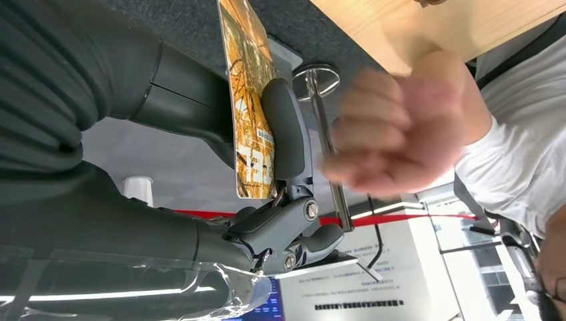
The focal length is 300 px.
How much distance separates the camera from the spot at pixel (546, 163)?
Somewhere near 0.606 metres.
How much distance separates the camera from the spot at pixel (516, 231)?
Somewhere near 1.871 metres.
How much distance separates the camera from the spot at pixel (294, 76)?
Somewhere near 1.963 metres.
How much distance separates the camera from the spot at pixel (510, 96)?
Somewhere near 0.712 metres.
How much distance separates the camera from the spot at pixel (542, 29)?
Somewhere near 0.629 metres.
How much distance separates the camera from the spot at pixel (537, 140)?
Somewhere near 0.614 metres.
